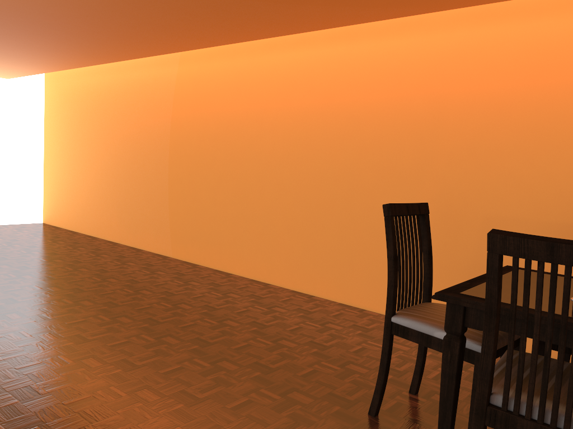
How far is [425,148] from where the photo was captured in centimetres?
296

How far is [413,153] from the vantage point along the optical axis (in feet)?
9.87

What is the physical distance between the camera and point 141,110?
15.8ft

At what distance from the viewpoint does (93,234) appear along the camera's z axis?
548cm

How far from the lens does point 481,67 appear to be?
8.96 feet

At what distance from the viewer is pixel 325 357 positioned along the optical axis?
2402mm

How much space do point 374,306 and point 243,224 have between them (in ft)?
4.22

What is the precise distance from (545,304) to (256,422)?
1.04m

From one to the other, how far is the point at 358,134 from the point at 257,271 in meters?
1.35

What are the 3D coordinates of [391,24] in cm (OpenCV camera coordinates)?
(65, -118, 307)

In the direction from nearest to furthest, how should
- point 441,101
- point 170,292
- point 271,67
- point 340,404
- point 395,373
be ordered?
point 340,404
point 395,373
point 441,101
point 170,292
point 271,67

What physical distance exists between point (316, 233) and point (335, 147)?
61 cm

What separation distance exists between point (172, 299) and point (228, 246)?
3.11 ft

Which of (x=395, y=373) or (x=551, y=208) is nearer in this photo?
(x=395, y=373)

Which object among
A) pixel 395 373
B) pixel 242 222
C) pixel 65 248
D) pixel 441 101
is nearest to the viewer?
pixel 395 373

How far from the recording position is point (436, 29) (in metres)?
2.89

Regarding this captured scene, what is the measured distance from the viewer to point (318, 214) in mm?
3485

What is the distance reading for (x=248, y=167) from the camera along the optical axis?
3907 mm

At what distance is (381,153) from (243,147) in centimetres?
124

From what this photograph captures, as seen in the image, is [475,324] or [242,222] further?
[242,222]

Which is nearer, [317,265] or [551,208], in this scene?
[551,208]

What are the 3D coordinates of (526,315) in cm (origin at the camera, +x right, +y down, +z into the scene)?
(54, 23, 111)

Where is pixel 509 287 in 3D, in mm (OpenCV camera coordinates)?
(703, 230, 1564)
